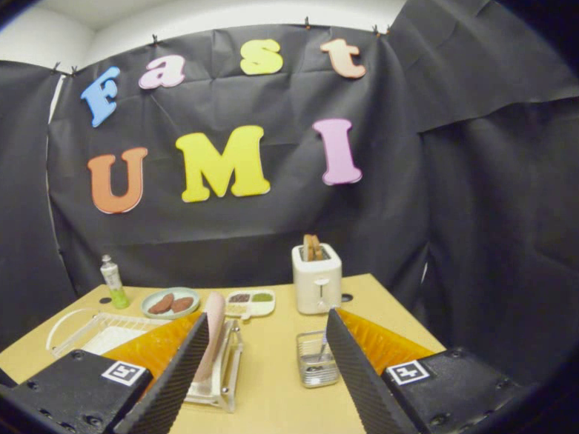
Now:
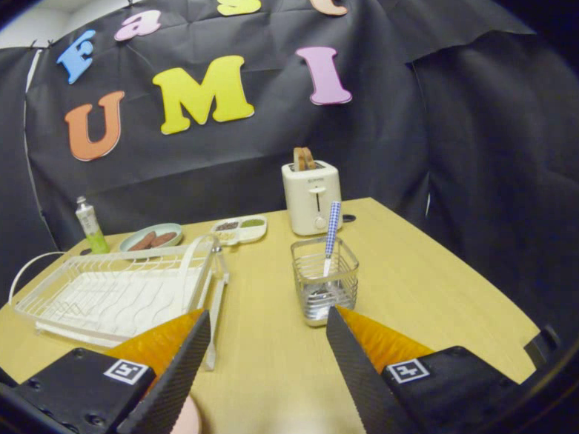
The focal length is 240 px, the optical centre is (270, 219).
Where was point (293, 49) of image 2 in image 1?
[311, 121]
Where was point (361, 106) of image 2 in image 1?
[370, 182]
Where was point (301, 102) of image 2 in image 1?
[314, 181]
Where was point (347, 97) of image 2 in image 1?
[357, 176]
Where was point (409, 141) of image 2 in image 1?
[411, 215]
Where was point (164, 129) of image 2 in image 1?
[185, 197]
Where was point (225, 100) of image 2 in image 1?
[244, 174]
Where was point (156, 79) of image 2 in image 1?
[178, 143]
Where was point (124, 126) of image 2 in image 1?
[147, 186]
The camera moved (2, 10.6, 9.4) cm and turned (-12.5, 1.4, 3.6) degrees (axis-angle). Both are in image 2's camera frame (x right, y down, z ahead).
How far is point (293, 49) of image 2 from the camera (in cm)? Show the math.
Same point in image 1: (311, 121)
Lens distortion: too large to triangulate
Estimated depth: about 66.0 cm
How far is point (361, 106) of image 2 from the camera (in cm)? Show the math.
Same point in image 1: (370, 182)
Lens distortion: too large to triangulate
Estimated depth: about 74.7 cm
